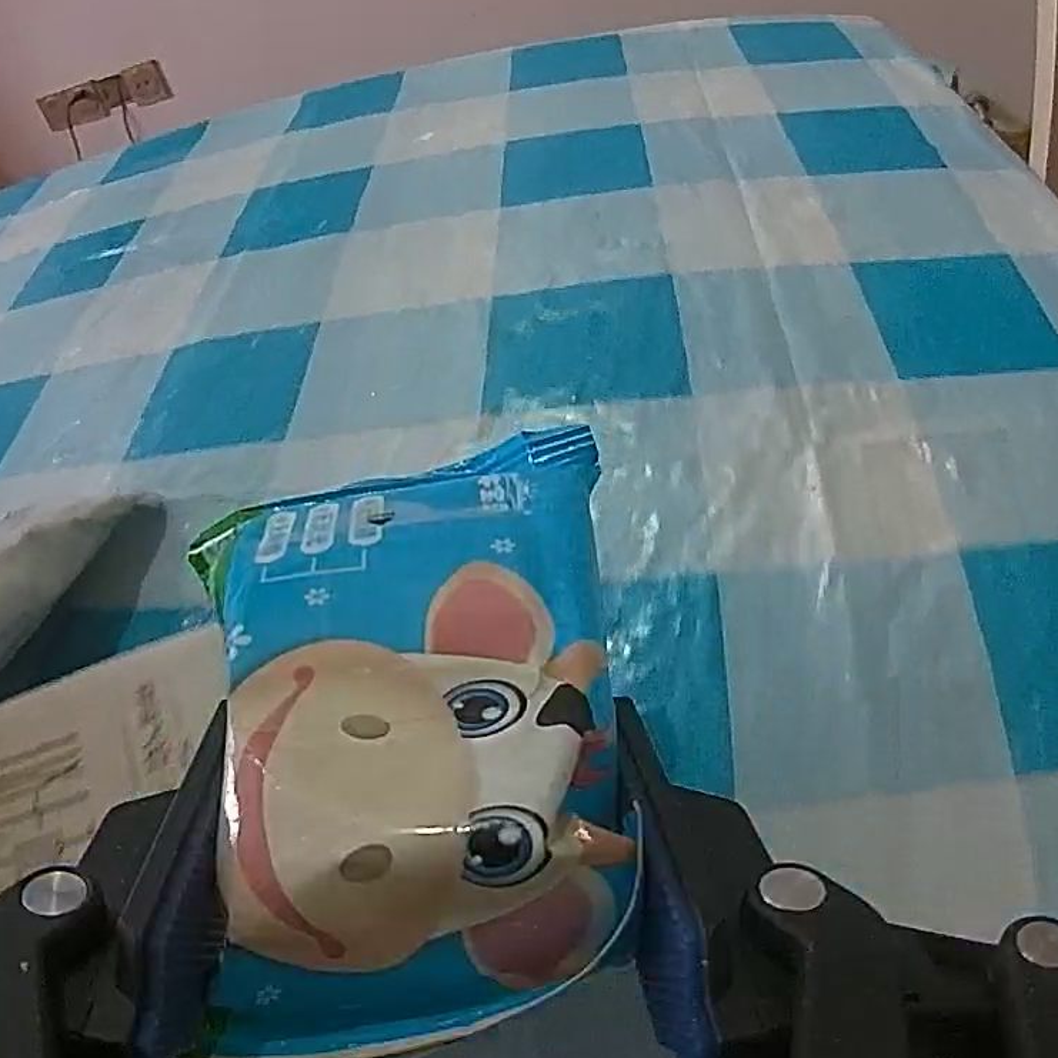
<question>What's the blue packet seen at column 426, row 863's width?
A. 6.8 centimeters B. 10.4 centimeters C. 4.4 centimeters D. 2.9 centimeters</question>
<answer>C</answer>
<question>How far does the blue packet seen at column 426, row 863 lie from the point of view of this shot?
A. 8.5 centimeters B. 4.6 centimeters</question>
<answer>A</answer>
